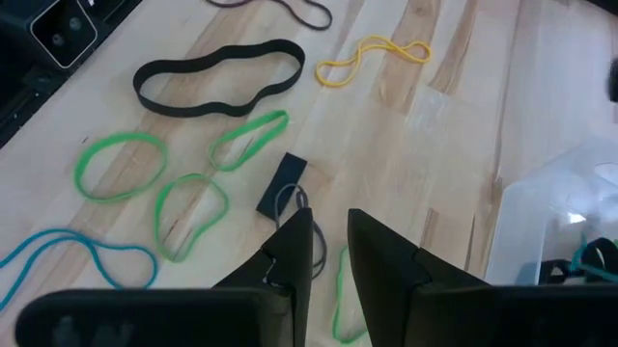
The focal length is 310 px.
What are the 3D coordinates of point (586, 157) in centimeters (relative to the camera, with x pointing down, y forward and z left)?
(-1.3, 26.8, -24.1)

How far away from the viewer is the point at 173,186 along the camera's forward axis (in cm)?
23.8

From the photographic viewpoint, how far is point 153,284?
0.213m

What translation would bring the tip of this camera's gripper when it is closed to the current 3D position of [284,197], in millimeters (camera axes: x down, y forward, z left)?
(0, 131, 28)

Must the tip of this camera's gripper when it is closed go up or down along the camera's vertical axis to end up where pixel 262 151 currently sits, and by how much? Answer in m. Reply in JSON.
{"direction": "up", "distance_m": 0.036}

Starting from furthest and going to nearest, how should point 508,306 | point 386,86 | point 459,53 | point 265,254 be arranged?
point 459,53, point 386,86, point 265,254, point 508,306

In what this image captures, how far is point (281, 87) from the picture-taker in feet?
0.924

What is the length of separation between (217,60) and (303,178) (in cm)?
13.3

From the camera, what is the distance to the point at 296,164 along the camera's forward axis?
255 mm

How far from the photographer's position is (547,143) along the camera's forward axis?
336 millimetres

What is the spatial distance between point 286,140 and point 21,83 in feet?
0.679

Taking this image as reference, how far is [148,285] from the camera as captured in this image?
0.695 ft

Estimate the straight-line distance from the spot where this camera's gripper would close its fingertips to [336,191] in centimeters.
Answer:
15.6

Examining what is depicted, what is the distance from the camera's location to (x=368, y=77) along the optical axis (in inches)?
12.38

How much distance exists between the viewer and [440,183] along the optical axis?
0.289 metres

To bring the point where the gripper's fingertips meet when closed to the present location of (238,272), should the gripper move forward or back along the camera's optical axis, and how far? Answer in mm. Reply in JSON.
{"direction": "back", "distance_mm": 45}

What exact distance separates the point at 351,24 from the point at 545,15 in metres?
0.284

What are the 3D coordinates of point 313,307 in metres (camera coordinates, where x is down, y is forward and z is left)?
(0.099, 0.229, -0.004)

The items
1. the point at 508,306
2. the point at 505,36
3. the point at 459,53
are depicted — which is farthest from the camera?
the point at 505,36

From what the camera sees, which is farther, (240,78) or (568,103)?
(568,103)

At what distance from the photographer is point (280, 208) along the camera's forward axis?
0.237 meters

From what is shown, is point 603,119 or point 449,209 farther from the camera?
point 603,119

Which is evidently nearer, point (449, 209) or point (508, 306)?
point (508, 306)

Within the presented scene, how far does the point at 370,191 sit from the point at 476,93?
178mm

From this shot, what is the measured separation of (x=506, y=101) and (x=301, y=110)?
0.233 meters

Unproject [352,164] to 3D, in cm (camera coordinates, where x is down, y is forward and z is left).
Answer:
(-0.7, 27.7, -4.0)
